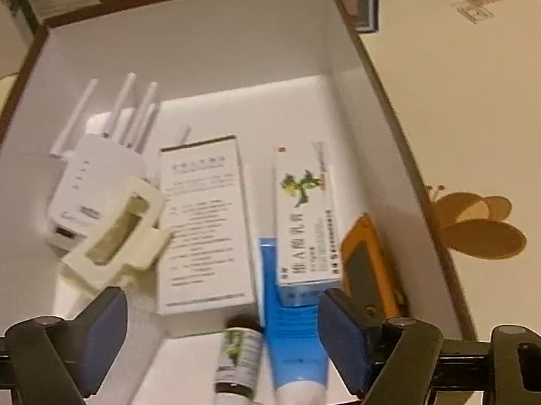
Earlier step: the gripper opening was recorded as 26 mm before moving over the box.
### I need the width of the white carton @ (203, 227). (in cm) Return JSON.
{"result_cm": 5.8}

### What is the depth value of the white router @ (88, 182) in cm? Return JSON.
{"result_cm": 36.0}

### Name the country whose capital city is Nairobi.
Kenya

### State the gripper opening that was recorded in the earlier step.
26 mm

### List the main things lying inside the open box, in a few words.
Router, cream plastic piece, two cartons, bottle, blue tube, orange-and-black object

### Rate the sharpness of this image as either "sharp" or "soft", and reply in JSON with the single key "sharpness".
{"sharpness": "soft"}

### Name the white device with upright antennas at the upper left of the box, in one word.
Router

